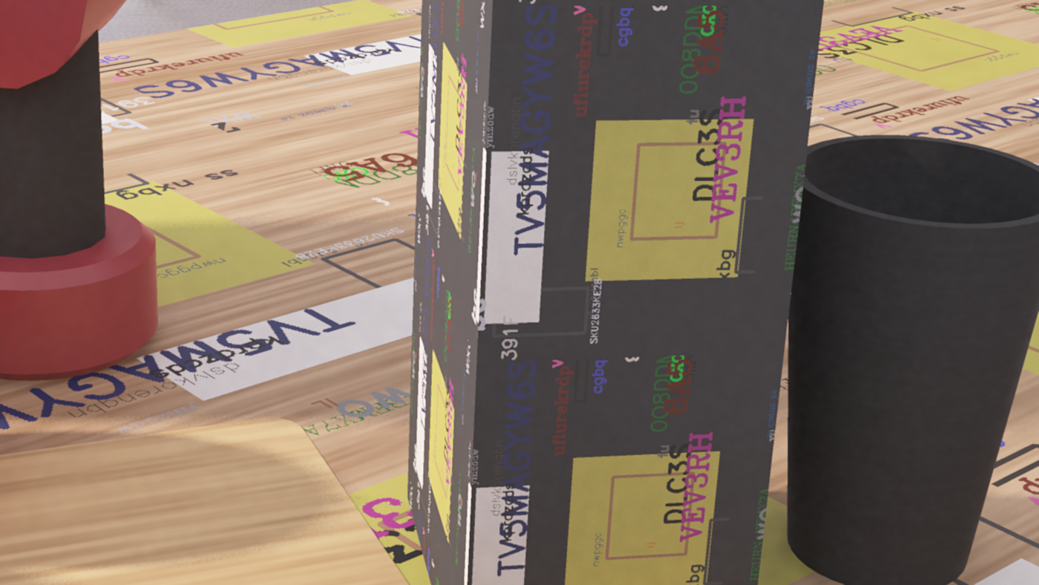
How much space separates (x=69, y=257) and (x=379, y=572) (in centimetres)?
15.6

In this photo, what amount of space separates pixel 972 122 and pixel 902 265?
1.438 feet

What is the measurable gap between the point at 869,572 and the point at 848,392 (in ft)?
0.167

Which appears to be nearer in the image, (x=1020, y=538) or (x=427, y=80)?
(x=427, y=80)

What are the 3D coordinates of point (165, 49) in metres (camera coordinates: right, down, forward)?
(-0.168, -0.115, 0.900)

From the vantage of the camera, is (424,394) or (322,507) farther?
(322,507)

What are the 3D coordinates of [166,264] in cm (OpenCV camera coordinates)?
(-12.2, -1.0, 65.7)

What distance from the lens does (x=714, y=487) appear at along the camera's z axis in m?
0.419

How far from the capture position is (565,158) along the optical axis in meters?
0.381

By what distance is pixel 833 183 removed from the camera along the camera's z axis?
0.488 meters

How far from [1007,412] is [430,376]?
0.470 feet

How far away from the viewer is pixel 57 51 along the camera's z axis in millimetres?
530

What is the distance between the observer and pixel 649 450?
41.2 centimetres

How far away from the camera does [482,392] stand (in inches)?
15.70

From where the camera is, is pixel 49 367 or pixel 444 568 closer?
pixel 444 568

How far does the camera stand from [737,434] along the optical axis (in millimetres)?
414

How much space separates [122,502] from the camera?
1.652ft
